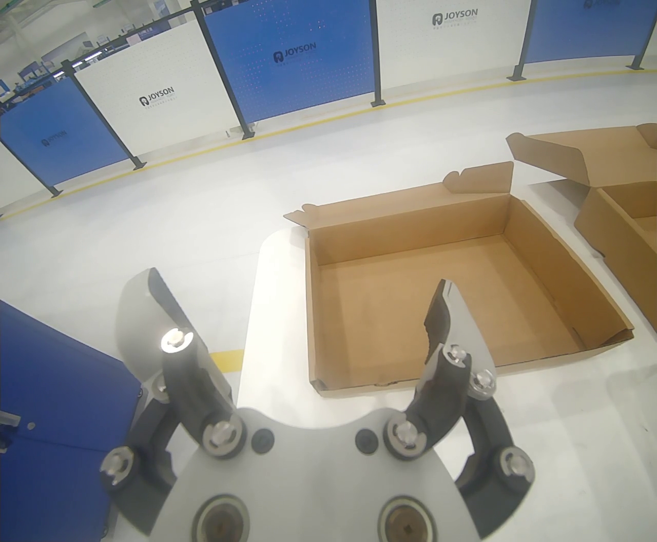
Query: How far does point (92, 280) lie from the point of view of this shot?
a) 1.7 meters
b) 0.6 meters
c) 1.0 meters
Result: a)
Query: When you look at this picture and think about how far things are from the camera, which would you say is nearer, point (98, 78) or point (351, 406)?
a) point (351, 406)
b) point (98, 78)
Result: a)
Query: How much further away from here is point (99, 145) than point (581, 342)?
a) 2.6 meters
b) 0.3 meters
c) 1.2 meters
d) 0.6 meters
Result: a)
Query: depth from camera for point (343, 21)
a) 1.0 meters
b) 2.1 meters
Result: b)
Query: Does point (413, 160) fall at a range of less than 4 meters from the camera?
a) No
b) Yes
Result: b)
